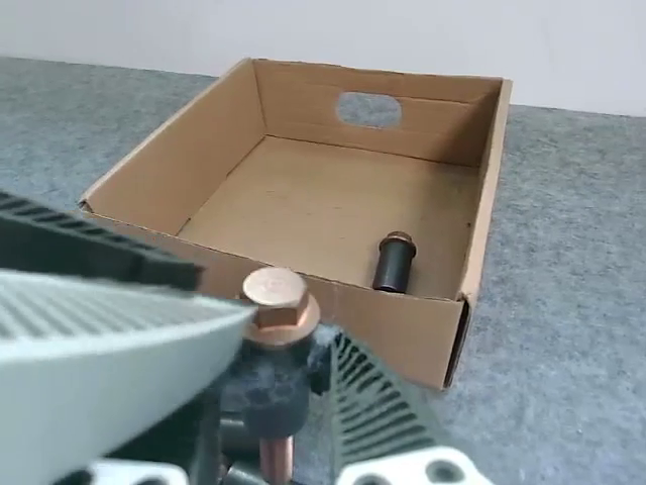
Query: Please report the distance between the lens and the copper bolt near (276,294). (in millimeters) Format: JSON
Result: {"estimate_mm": 96}
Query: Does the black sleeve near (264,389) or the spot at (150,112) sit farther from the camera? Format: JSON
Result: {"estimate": "spot at (150,112)"}
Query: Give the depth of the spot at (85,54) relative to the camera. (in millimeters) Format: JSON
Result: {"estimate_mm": 518}
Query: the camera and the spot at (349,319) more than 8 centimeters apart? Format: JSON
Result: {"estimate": true}
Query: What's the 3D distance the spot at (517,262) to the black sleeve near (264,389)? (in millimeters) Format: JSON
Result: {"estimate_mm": 211}
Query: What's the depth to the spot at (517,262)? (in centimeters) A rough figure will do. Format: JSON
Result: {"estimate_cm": 27}
